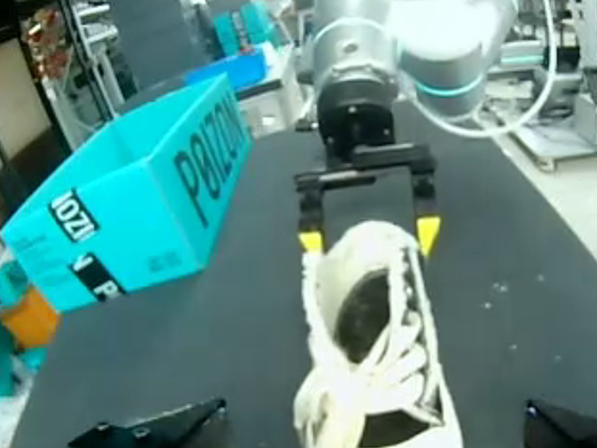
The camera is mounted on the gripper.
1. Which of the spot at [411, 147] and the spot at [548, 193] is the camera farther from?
the spot at [548, 193]
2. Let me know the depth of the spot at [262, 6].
6.4 ft
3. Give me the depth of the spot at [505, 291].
1.0 ft
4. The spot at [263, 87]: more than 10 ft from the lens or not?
no
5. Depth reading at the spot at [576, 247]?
1.1 ft
